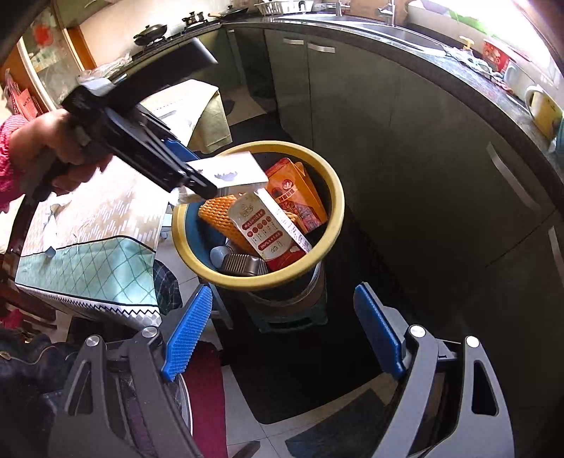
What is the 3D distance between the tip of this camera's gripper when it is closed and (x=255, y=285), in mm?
105

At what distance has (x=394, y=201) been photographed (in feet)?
1.958

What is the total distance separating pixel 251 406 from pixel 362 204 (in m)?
0.924

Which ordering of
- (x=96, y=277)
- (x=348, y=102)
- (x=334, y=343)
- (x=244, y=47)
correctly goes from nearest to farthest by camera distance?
(x=96, y=277), (x=348, y=102), (x=334, y=343), (x=244, y=47)

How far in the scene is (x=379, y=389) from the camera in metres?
0.619

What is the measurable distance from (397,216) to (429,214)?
153 mm

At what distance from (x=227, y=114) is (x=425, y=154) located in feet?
5.299

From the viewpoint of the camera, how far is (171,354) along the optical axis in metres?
0.063

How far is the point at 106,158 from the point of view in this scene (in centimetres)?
14.1

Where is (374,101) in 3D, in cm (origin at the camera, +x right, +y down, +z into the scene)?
(24.4, -33.7, 44.7)

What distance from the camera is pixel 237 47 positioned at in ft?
3.804

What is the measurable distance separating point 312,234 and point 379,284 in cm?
66.3

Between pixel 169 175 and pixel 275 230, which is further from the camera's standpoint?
pixel 275 230

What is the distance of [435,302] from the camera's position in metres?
0.562

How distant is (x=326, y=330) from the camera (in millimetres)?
769

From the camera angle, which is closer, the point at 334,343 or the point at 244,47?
the point at 334,343

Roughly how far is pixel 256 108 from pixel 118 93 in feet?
5.486

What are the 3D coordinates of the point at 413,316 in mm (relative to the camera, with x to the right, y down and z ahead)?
(543, 343, 713)

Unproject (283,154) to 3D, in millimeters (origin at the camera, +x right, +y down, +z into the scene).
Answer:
(5, -127, 337)

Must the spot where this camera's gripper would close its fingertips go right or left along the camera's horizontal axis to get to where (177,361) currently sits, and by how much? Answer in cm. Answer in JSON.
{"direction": "left", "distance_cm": 4.0}

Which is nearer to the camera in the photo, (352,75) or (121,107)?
(121,107)

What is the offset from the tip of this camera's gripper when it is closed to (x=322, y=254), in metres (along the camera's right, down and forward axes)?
(0.045, -0.013, 0.105)

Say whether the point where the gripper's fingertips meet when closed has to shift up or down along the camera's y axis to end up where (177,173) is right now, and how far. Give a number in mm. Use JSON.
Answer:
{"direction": "up", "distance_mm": 83}

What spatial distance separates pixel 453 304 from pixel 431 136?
1.569 feet

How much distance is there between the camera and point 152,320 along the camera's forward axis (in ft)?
0.667

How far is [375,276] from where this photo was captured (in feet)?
2.709

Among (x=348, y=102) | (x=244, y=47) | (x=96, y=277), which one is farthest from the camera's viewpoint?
(x=244, y=47)
